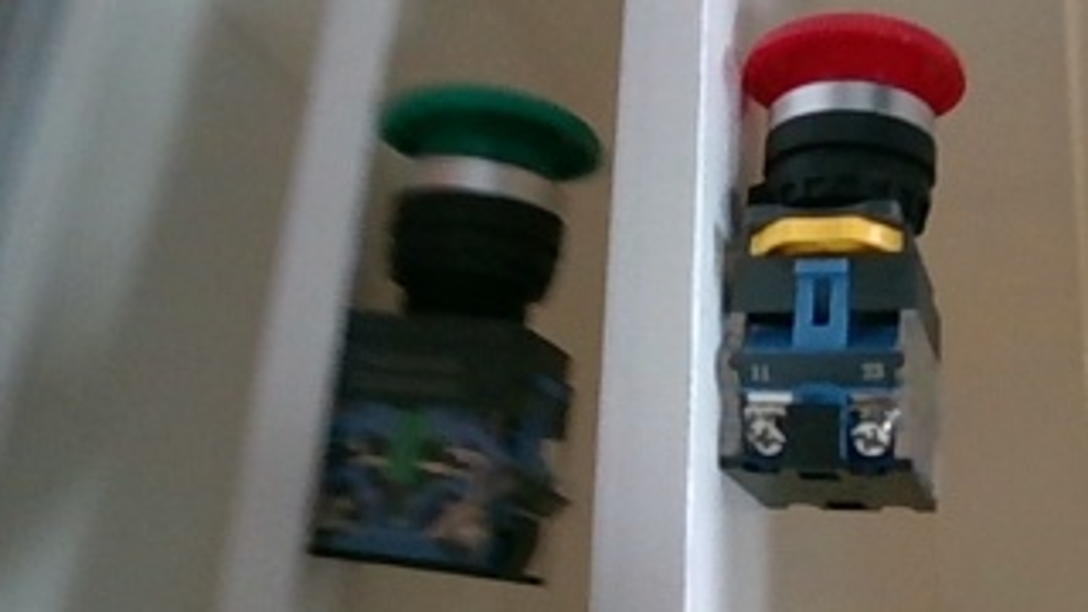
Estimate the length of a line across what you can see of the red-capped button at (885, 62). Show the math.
True size: about 3.1 cm
Edge pixels: (750, 55), (960, 67)
Apparent size = sqrt((960 - 750)^2 + (67 - 55)^2) = 210 px
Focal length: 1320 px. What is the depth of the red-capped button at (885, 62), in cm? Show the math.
Distance = focal length * true size / apparent size = 1320 * 3.1 / 210 = 19.5 cm
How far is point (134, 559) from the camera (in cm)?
24.8
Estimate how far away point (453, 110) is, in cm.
20.9
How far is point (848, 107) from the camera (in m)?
0.191
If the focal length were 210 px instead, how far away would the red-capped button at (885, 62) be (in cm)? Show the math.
Distance = focal length * true size / apparent size = 210 * 3.1 / 210 = 3.1 cm
